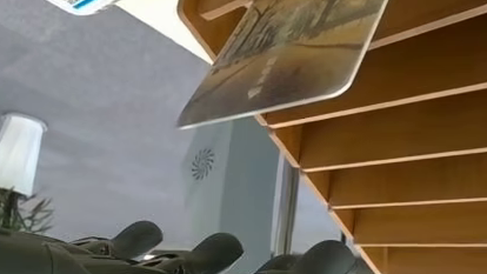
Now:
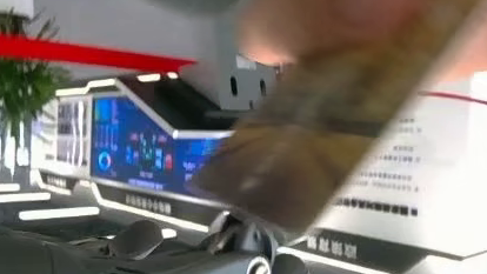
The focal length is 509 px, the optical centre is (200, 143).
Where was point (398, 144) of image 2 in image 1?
out of view
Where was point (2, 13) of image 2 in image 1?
[1, 189]
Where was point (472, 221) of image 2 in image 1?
out of view
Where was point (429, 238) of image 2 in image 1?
out of view
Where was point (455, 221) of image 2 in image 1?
out of view
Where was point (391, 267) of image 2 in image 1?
out of view
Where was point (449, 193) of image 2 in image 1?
out of view
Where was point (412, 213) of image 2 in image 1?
out of view
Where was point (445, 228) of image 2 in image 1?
out of view
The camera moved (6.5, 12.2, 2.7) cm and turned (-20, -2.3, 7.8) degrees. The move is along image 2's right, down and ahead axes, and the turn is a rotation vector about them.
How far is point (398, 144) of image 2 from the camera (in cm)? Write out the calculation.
Same point in image 1: out of view, so can't triangulate
Depth by eye ≈ 534.4 cm
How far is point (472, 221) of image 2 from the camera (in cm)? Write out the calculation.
Same point in image 1: out of view, so can't triangulate
Depth by eye ≈ 494.4 cm
